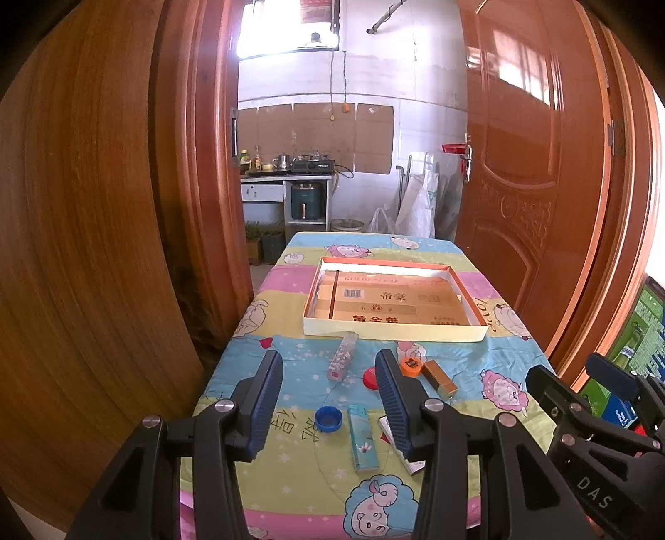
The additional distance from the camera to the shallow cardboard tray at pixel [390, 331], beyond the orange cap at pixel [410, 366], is 52 millimeters.
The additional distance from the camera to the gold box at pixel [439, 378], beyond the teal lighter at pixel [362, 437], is 58 millimeters.
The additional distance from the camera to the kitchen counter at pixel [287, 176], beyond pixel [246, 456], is 1624 millimeters.
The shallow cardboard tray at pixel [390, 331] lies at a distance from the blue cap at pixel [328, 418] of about 168 millimeters.
